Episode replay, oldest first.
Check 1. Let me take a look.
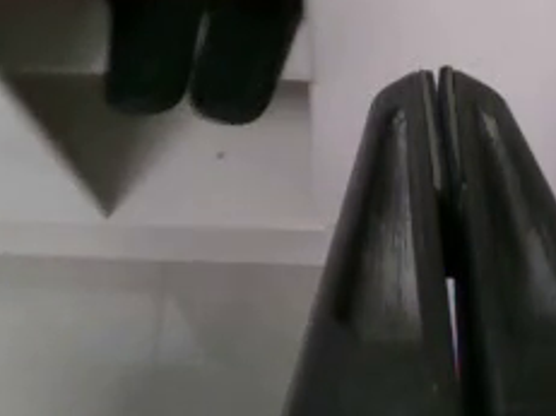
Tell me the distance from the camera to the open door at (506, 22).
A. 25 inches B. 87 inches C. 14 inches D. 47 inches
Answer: C.
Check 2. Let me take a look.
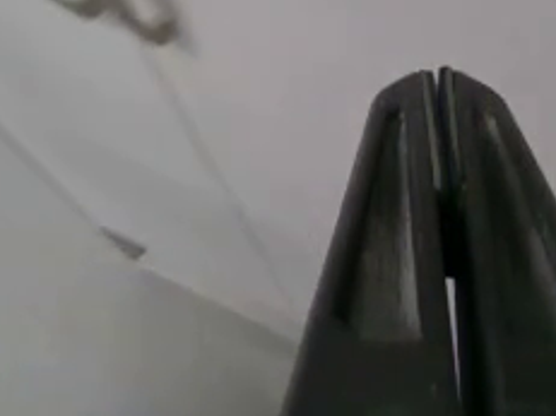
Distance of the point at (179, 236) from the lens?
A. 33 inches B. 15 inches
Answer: A.
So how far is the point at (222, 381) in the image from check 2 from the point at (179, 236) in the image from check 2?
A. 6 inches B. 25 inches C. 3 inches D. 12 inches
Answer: D.
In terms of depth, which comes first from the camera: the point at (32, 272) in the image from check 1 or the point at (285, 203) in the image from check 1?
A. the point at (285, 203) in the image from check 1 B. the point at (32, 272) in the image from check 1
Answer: A.
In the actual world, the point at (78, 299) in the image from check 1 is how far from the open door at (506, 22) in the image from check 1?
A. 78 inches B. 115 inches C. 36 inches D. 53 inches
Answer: C.
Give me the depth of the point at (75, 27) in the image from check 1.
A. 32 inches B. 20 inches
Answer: A.
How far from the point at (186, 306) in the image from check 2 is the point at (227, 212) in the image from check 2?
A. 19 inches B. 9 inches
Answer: A.
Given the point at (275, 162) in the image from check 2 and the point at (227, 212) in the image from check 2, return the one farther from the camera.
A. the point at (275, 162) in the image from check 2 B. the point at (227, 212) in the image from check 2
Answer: B.
